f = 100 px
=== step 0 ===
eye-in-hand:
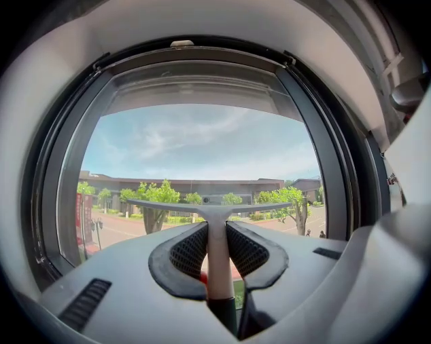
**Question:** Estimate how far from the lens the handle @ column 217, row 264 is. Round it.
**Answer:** 3 inches

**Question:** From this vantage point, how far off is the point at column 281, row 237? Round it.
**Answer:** 2 inches

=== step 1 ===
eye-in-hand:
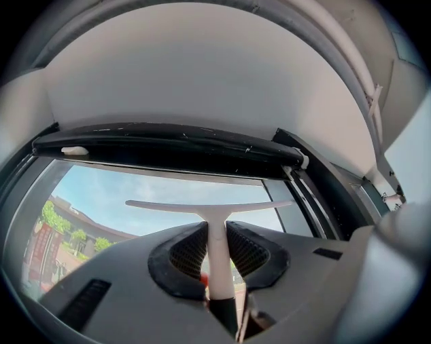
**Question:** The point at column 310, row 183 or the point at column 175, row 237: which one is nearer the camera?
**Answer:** the point at column 175, row 237

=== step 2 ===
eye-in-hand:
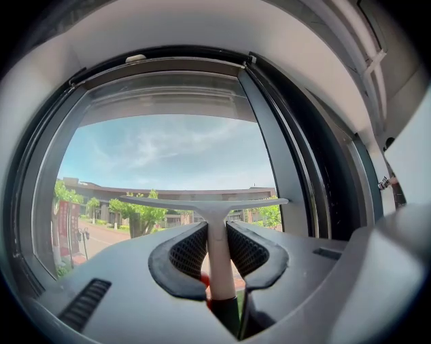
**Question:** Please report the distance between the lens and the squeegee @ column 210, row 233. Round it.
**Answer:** 4 inches

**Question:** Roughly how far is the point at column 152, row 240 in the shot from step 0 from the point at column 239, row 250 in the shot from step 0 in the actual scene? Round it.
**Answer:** 3 inches

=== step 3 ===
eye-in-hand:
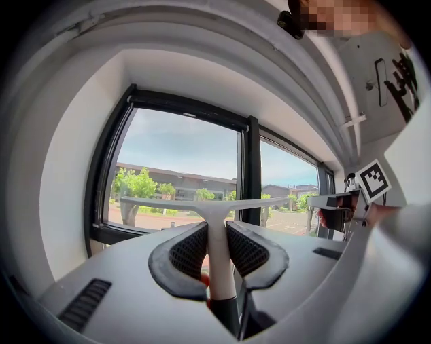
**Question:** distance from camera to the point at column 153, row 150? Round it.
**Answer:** 23 inches

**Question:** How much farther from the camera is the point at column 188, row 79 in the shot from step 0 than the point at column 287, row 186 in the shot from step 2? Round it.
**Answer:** 8 inches

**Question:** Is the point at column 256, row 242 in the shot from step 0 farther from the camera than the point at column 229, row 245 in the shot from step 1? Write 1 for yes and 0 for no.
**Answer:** 0

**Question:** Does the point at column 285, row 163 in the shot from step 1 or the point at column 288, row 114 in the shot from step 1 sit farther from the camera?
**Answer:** the point at column 288, row 114 in the shot from step 1

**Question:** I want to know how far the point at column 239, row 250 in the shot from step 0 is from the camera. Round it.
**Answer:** 3 inches

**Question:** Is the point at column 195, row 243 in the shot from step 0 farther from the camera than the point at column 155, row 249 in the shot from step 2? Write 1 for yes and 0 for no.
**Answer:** 1

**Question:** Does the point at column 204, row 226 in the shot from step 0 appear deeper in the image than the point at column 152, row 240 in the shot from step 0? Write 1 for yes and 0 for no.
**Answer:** 1

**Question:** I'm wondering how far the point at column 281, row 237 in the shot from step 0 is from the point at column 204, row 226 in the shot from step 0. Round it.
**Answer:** 3 inches

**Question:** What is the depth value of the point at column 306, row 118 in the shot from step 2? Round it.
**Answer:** 5 inches

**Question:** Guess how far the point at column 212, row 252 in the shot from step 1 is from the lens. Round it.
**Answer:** 4 inches

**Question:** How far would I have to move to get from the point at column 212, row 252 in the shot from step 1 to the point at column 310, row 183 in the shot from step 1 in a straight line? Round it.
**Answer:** 7 inches

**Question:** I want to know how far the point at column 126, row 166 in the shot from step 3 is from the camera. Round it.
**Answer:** 20 inches

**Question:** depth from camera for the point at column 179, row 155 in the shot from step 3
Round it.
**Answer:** 25 inches

